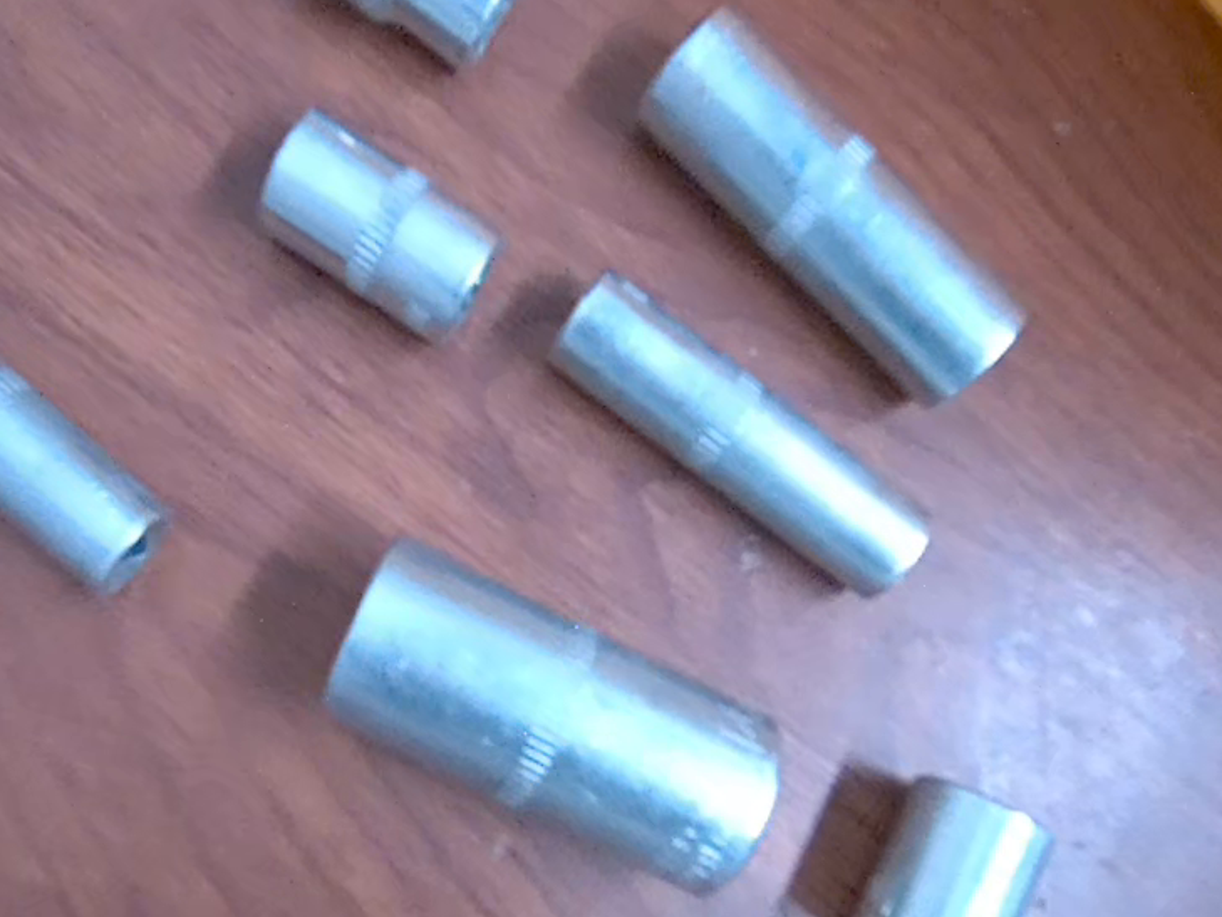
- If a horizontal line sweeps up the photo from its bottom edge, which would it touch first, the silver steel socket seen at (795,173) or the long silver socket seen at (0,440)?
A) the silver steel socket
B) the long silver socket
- B
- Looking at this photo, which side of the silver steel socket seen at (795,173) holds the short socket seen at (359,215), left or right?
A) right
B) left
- B
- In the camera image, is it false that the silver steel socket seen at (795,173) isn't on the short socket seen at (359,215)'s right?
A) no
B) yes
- B
